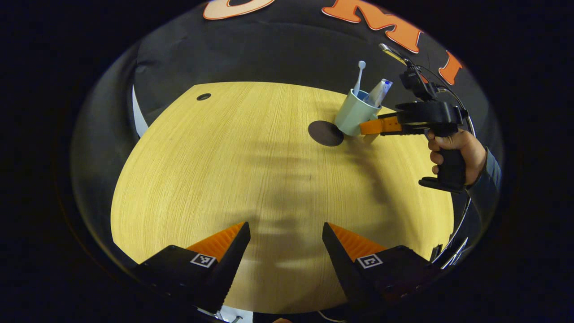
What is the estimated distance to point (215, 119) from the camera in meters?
0.30

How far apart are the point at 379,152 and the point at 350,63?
0.38 m

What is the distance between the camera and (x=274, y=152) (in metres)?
0.27

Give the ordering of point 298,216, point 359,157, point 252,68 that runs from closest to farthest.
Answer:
point 298,216
point 359,157
point 252,68

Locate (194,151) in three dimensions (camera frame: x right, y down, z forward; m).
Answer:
(-0.184, -0.029, 0.244)

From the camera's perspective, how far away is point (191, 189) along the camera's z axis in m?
0.20

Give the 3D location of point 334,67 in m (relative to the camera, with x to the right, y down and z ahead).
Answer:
(0.176, -0.399, 0.392)

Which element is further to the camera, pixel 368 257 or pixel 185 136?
pixel 185 136

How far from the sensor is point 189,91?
392 mm

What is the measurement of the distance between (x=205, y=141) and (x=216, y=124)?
0.194 feet

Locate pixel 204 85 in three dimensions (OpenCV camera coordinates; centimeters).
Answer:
(-32.8, -35.7, 42.3)

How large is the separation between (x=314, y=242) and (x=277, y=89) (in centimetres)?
48.0

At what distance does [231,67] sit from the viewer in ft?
1.31

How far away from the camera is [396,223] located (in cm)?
21.1

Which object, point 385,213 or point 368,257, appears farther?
point 385,213

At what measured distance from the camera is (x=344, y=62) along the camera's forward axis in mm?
358

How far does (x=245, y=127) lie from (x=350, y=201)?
26.8 cm

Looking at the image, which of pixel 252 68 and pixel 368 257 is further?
pixel 252 68

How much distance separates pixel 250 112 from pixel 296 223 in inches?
11.75

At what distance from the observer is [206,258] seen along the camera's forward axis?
63 millimetres

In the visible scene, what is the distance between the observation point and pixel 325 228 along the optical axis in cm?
13.9

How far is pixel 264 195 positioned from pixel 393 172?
309mm

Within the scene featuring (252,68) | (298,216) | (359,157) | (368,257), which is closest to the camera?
(368,257)
